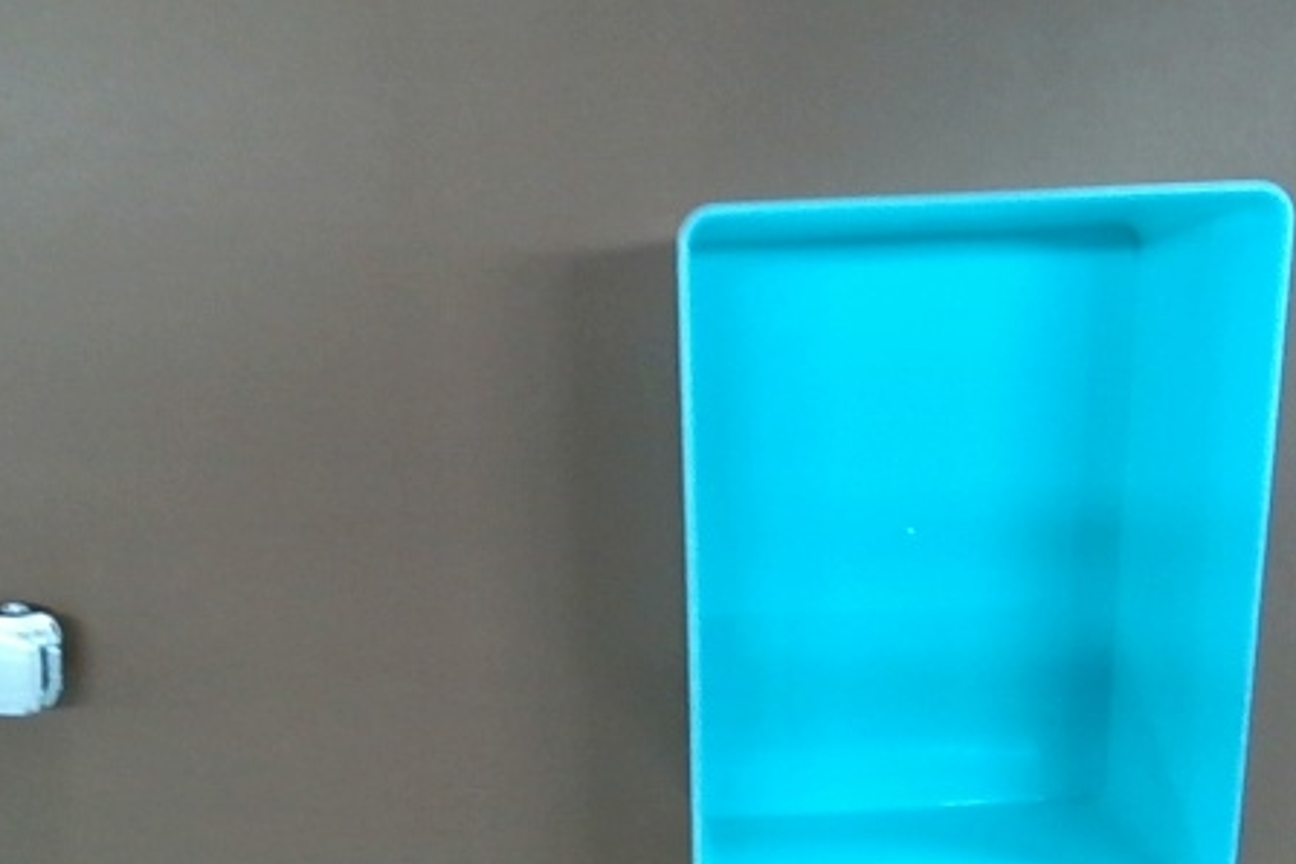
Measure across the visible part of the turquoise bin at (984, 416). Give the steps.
Real size ≈ 25.4 cm
Edges: (689, 572), (1263, 558)
Apparent size = √((1263 − 689)² + (572 − 558)²) = 574 px
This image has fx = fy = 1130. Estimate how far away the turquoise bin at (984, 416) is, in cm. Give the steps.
Depth = focal length × real size ÷ apparent size = 1130 × 25.4 ÷ 574 = 50.0 cm
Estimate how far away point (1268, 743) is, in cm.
59.3
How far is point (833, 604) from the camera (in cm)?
57.3
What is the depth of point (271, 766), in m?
0.588
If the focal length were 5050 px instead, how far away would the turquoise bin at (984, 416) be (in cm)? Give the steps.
Depth = focal length × real size ÷ apparent size = 5050 × 25.4 ÷ 574 = 223.5 cm
